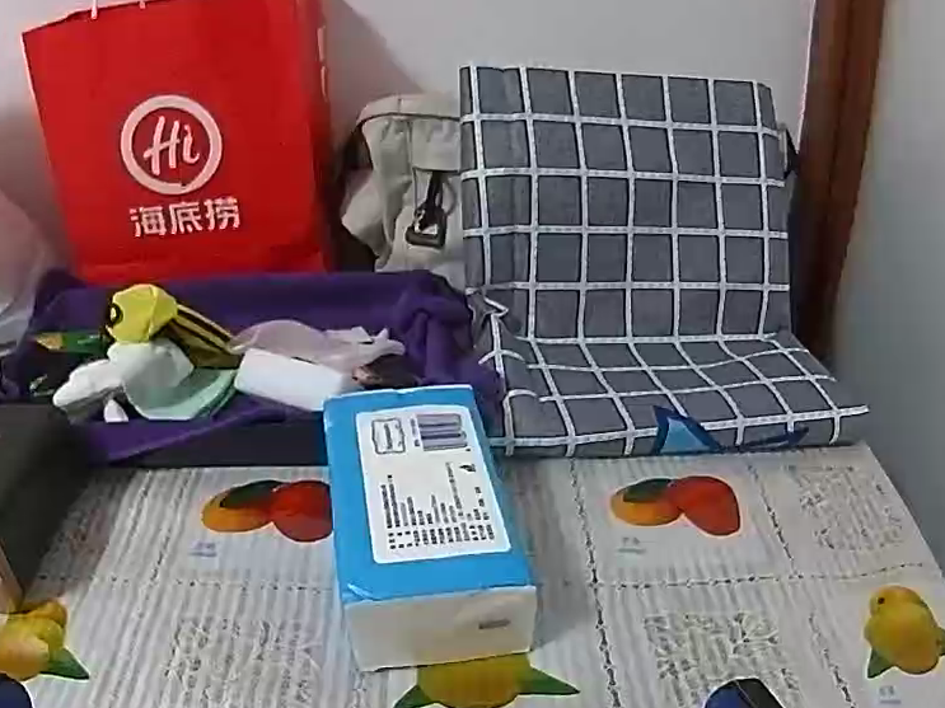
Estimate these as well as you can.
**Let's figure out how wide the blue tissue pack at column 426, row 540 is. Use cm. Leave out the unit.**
8.7

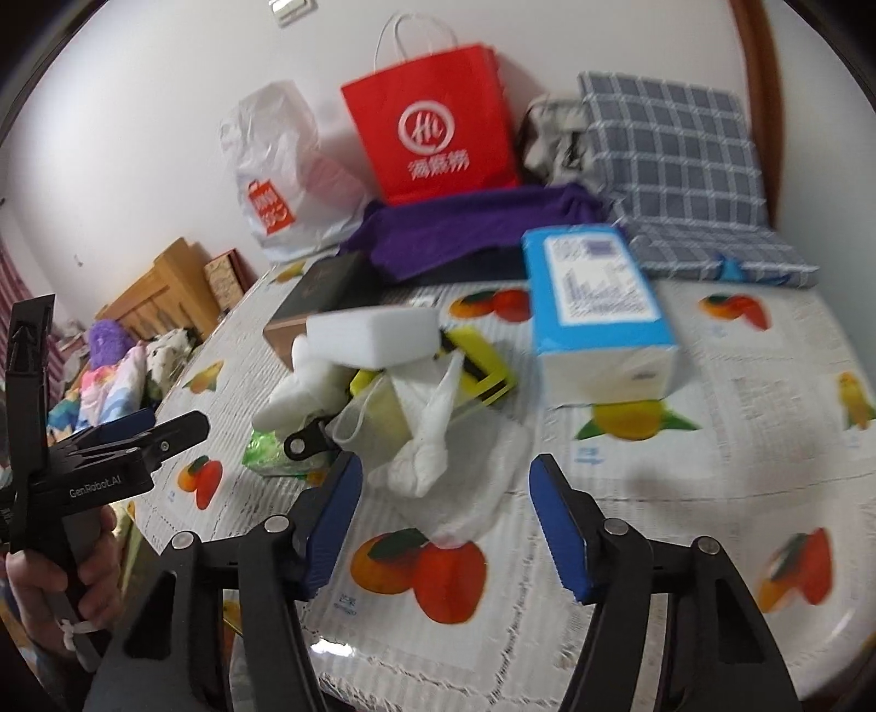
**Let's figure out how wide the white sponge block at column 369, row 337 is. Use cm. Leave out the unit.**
3.4

